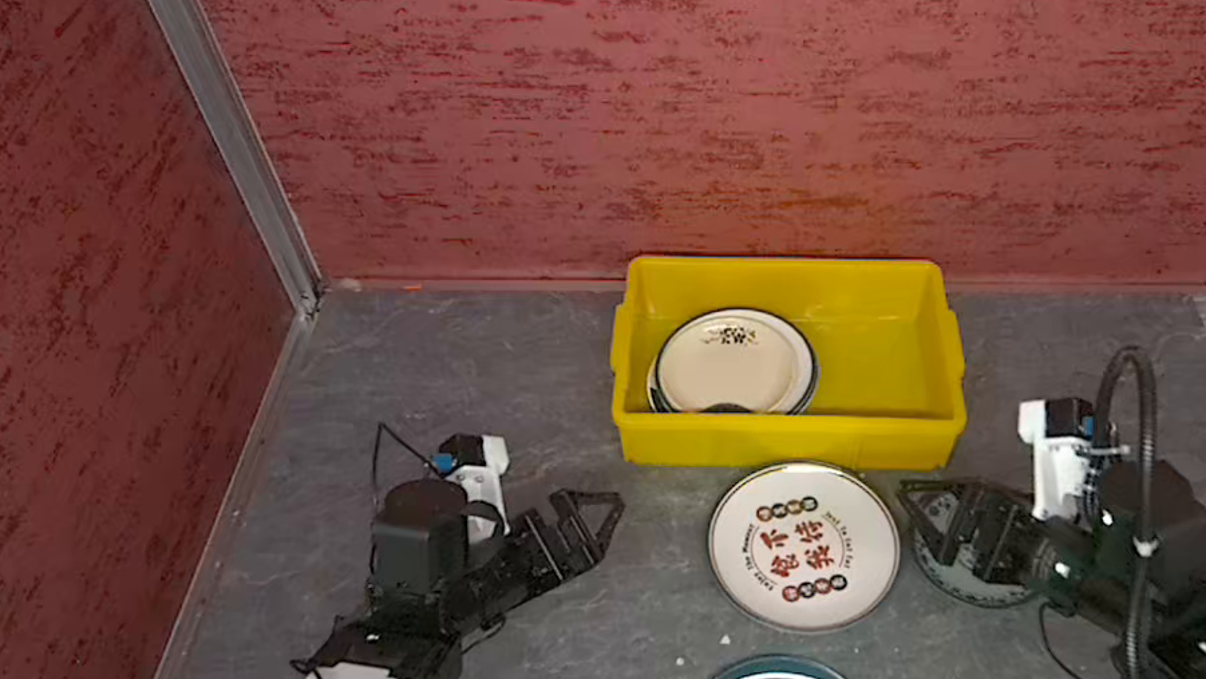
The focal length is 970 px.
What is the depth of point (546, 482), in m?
1.055
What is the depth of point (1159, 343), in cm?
120.4
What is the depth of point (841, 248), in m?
1.247
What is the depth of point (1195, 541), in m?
0.600
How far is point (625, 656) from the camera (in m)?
0.929
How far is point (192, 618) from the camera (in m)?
1.002
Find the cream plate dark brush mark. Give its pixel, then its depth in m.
(714, 359), 1.112 m
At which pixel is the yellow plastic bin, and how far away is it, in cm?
(890, 358), 115.0 cm
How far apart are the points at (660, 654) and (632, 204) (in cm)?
54.5
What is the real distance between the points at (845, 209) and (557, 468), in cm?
46.7
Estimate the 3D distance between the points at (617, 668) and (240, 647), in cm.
36.5
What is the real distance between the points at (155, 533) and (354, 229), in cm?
44.1
